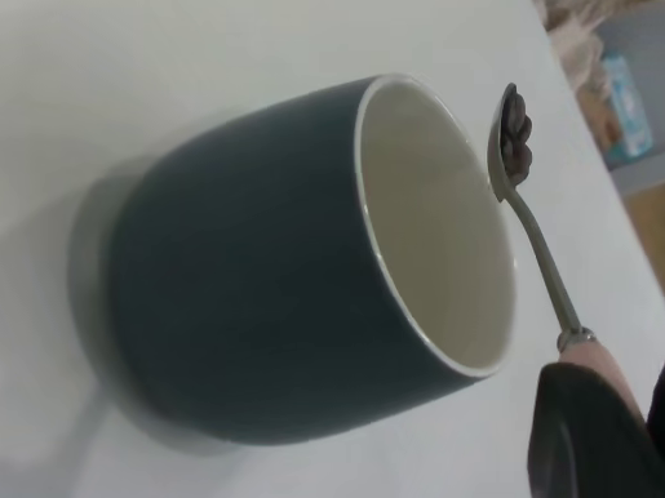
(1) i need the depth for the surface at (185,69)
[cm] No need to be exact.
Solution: 28 cm.
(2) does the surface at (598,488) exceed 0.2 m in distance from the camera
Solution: No.
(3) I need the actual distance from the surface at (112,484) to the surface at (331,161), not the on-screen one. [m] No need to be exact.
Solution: 0.10 m.
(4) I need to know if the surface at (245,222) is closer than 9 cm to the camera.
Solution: No.
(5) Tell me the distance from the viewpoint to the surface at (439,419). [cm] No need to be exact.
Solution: 35 cm.
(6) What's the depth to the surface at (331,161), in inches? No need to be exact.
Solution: 7 in.
